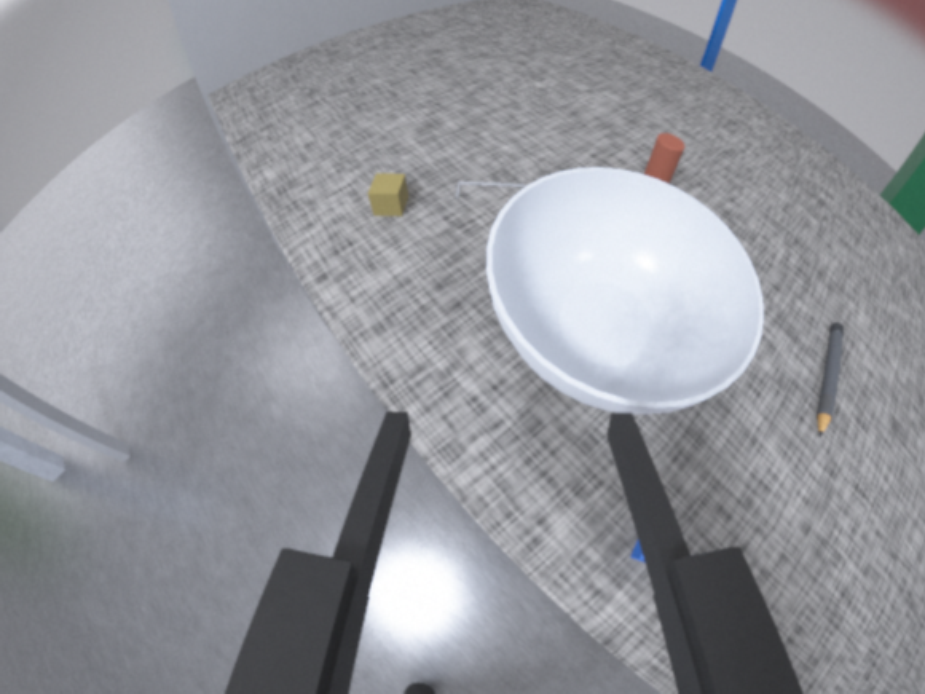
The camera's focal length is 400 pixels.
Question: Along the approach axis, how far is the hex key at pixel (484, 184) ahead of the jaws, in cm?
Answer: 29.4 centimeters.

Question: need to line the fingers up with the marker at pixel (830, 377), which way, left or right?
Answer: Right.

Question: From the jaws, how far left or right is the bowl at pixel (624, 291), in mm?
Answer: 97 millimeters to the right.

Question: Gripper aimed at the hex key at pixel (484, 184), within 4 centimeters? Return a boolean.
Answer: False

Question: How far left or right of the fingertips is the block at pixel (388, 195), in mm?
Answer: 104 millimeters to the left.

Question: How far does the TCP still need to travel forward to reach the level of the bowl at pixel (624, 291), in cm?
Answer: 19.4 centimeters.

